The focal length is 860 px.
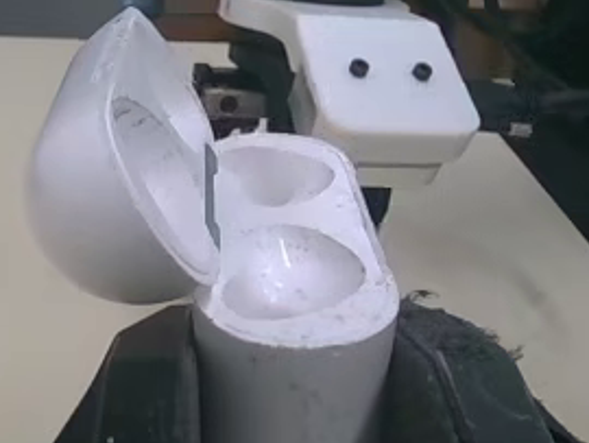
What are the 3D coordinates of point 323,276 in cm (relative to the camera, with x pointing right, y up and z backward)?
(0.3, -0.6, -8.9)

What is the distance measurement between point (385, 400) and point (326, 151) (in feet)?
0.127

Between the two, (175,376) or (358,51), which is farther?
(358,51)

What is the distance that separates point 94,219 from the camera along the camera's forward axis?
84 millimetres

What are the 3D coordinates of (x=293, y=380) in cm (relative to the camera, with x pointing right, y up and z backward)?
(0.0, -1.5, -8.0)

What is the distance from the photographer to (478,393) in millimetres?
74

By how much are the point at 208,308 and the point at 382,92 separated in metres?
0.166

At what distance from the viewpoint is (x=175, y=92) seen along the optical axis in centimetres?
11.3

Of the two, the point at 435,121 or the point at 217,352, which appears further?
the point at 435,121

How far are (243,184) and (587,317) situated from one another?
0.283 meters

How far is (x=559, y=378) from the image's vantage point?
0.321 m

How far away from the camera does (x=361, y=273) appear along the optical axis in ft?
0.294

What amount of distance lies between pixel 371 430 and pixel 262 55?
0.201 m

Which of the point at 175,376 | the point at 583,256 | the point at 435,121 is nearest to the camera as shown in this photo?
the point at 175,376

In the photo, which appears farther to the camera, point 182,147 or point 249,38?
point 249,38

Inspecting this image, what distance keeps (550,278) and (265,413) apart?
1.067 feet

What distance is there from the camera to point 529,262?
397 millimetres

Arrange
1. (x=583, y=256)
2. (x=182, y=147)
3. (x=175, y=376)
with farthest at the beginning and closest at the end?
(x=583, y=256), (x=182, y=147), (x=175, y=376)

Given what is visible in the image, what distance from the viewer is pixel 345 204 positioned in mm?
101

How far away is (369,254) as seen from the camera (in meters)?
0.092

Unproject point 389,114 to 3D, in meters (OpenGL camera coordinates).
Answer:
(0.025, 0.028, -0.234)

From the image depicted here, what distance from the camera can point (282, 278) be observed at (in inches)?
3.48
